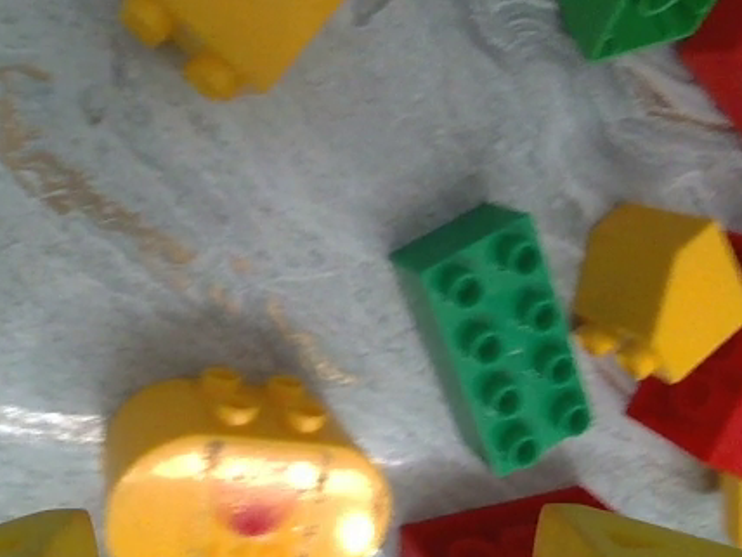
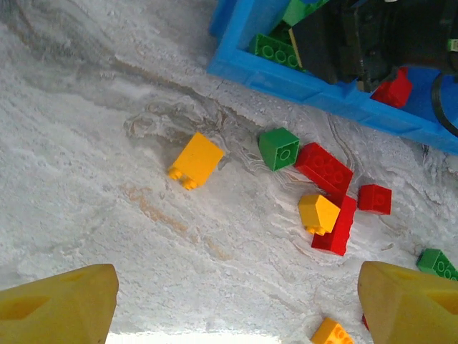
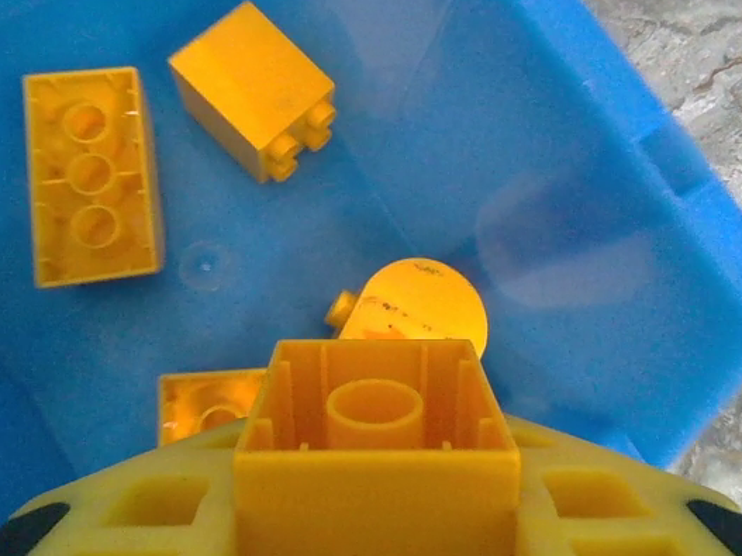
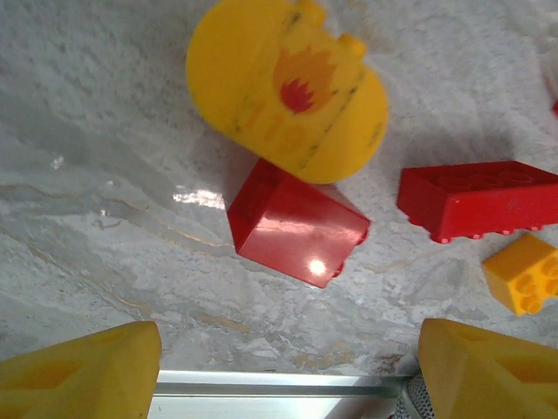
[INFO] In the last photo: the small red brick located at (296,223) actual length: 0.05 metres.
